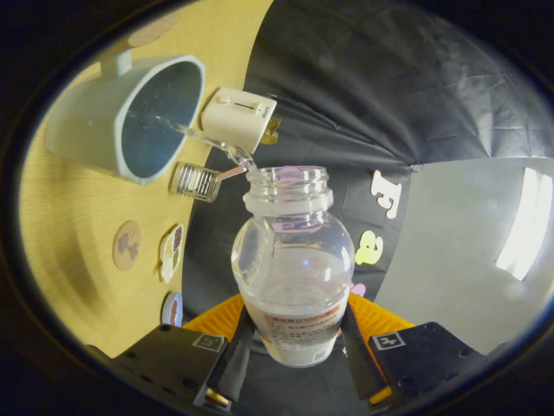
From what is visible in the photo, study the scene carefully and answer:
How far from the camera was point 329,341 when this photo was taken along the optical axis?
96 millimetres

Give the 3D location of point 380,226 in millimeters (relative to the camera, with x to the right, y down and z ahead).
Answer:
(702, 144, 1156)

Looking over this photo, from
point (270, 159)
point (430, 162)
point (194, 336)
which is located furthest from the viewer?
point (430, 162)

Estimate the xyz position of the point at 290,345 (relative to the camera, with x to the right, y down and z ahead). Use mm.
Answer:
(5, 98, 88)

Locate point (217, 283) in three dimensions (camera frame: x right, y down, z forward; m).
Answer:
(-0.282, 0.389, 0.777)

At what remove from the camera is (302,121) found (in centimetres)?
97.8

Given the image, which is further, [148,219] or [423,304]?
[423,304]

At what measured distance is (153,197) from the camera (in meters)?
0.278

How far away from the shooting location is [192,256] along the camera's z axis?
0.756 m

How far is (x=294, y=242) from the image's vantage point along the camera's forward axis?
3.20 inches

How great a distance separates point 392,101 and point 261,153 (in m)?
0.742

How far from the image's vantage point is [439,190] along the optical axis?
113.2 centimetres

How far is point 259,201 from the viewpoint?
0.083m

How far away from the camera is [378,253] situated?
115.4 cm

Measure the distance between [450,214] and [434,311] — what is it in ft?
3.234

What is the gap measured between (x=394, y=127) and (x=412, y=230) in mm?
968

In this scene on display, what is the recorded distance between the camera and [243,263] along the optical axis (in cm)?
8.9

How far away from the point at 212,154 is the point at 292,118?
0.498 m

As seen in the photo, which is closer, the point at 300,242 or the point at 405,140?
the point at 300,242

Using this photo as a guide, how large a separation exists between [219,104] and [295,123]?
0.706 m

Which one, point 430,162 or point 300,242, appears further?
point 430,162

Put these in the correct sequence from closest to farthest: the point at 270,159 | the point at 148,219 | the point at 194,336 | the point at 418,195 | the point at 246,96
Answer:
1. the point at 194,336
2. the point at 148,219
3. the point at 246,96
4. the point at 270,159
5. the point at 418,195

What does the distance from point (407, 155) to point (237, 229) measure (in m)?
1.333
